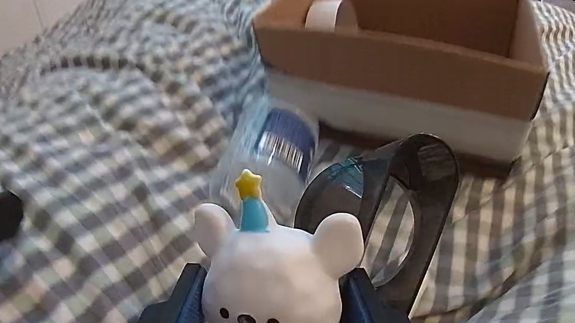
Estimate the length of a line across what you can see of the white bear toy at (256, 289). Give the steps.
Actual size ≈ 3.9 cm
Endpoints: (204, 284), (340, 297)
Size in the image = sqrt((340 - 204)^2 + (297 - 284)^2) = 137 px
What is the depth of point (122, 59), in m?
0.282
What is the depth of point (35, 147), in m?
0.186
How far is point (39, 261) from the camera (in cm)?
14.4
